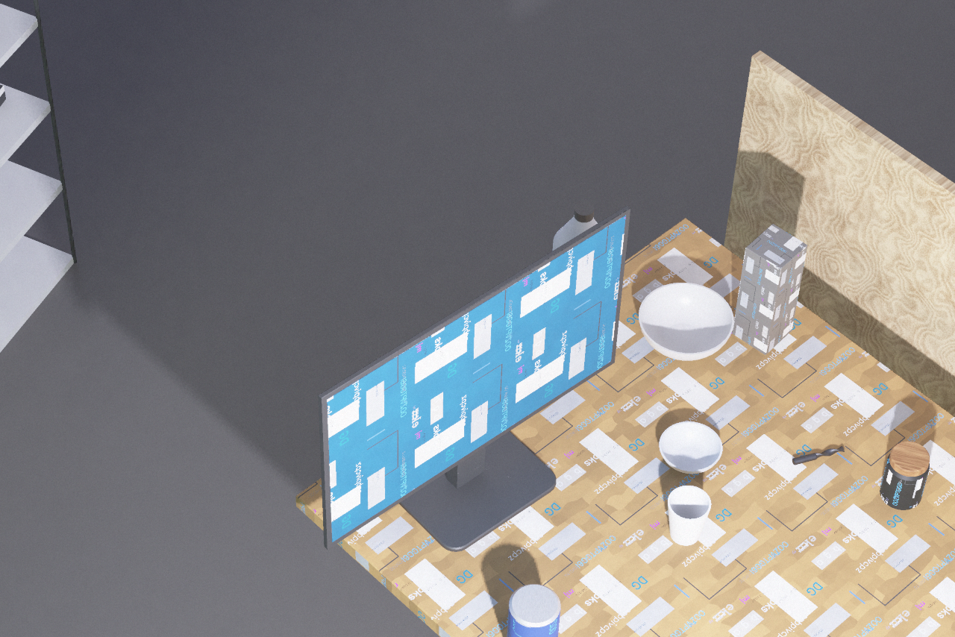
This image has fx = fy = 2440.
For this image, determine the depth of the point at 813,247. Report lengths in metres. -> 4.14
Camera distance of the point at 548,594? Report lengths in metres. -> 3.49
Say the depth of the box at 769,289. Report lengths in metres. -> 3.83
